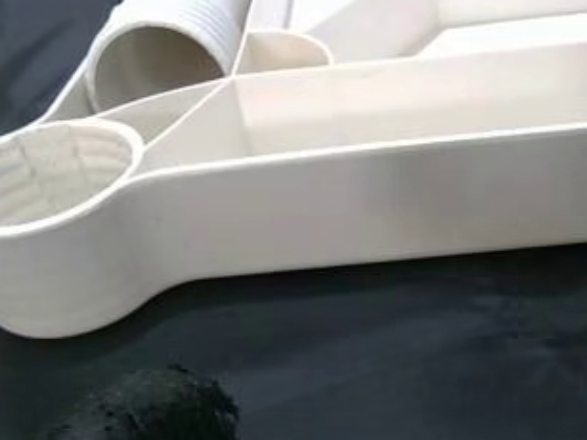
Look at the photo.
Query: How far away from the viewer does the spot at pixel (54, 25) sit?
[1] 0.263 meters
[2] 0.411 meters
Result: [2]
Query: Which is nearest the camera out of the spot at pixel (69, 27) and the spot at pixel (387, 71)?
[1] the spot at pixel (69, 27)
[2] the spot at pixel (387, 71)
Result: [2]
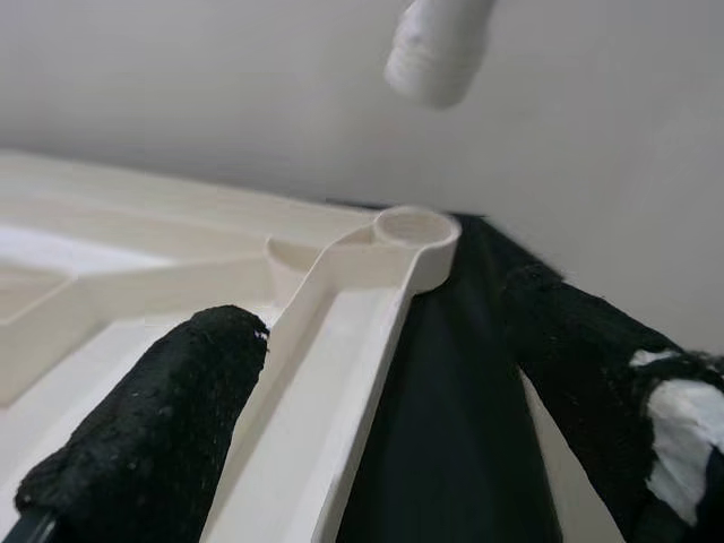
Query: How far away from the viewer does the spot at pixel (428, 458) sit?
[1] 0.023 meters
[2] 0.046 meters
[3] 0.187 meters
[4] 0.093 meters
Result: [3]
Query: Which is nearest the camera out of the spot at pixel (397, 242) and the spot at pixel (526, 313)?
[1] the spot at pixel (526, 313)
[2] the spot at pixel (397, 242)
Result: [1]
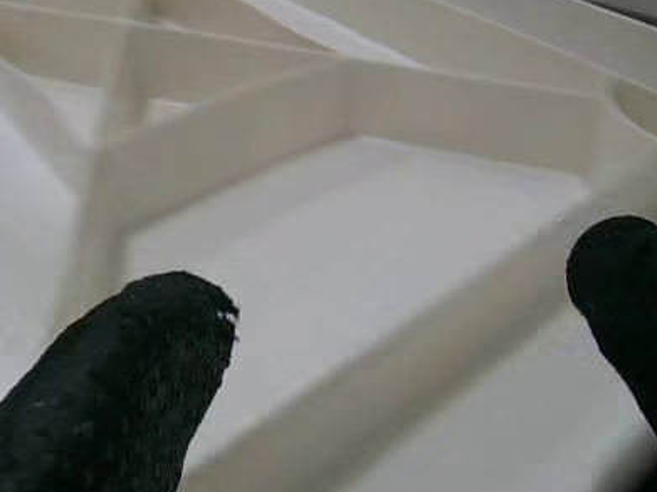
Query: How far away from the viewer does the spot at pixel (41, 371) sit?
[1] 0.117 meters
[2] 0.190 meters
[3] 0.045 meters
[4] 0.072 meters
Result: [4]
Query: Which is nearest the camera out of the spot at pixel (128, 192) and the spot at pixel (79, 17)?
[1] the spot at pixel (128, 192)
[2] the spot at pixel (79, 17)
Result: [1]
